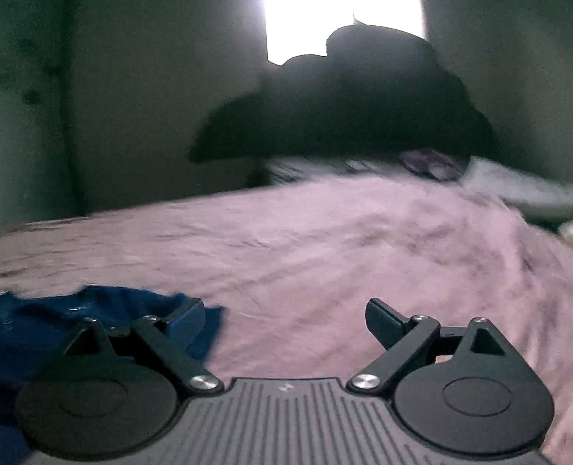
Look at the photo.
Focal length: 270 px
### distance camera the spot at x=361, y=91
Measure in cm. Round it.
142 cm

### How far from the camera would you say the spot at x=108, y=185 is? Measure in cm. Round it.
133 cm

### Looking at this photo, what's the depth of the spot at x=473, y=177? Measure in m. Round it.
0.86 m

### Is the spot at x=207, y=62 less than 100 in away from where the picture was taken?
Yes

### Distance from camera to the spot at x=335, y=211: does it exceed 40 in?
No

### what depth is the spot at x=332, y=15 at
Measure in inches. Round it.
53 in

